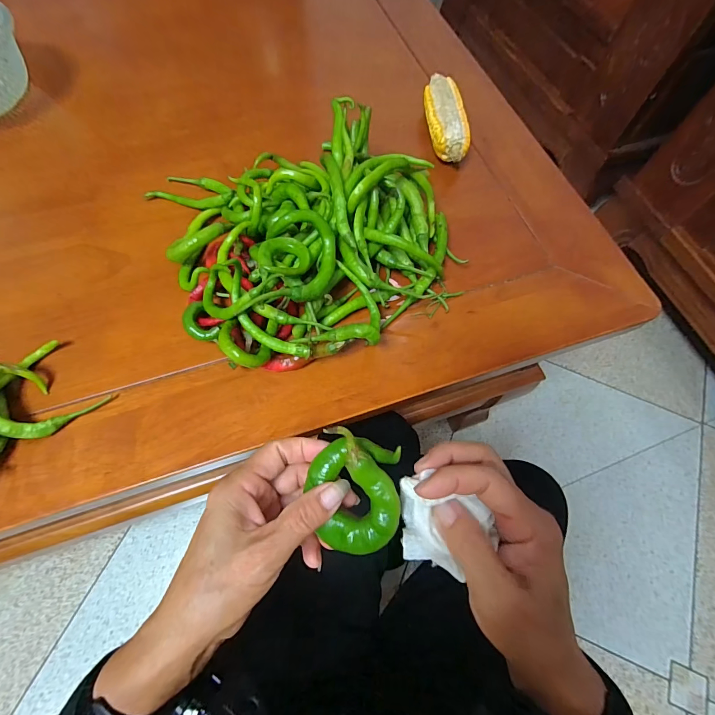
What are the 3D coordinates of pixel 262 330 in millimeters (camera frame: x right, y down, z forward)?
(-82, -23, 311)

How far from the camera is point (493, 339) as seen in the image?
0.34 m

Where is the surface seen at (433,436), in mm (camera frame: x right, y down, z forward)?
(177, 185, 846)

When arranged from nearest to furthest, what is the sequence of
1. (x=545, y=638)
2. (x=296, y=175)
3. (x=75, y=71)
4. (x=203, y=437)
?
(x=545, y=638), (x=203, y=437), (x=296, y=175), (x=75, y=71)

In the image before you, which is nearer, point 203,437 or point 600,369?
point 203,437

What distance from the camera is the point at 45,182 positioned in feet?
1.33

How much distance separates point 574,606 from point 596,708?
0.71m

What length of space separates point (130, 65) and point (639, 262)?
1.18 m

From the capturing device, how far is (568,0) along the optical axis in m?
0.91

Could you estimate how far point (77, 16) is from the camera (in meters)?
0.55

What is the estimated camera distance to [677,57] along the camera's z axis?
2.444 feet

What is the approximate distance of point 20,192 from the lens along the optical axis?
1.309 ft

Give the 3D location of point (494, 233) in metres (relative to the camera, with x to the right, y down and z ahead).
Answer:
(0.153, -0.138, 0.402)

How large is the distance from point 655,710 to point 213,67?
133.6 cm

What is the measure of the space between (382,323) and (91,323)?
27.1 cm

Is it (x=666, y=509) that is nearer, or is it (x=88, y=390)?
(x=88, y=390)

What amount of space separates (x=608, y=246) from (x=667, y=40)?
743 mm

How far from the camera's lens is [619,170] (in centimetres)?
92.6

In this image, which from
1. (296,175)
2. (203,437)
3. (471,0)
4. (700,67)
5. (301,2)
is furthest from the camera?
(471,0)

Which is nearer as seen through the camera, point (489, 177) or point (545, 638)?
point (545, 638)

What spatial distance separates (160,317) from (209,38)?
18.64 inches

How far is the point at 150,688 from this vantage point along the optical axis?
17.7 cm

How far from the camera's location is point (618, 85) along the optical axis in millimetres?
862
